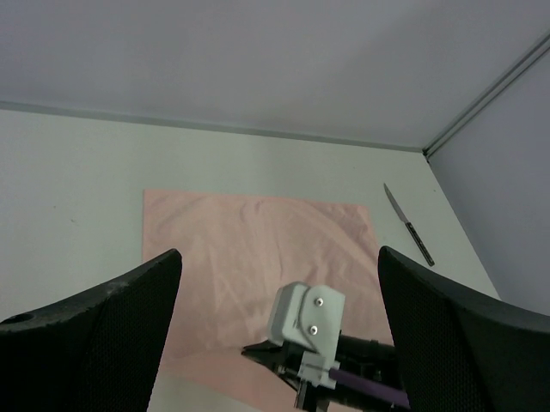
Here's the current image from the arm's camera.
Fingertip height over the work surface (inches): 16.4
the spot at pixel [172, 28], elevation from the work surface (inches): 7.9
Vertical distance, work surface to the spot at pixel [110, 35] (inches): 6.6
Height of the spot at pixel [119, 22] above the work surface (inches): 7.6
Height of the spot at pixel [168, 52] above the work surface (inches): 6.1
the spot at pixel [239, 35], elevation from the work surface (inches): 8.5
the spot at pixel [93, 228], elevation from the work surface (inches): 0.0
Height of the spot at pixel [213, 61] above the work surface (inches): 6.1
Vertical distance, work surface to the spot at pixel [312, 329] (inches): 13.1
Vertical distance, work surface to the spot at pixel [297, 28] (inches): 10.0
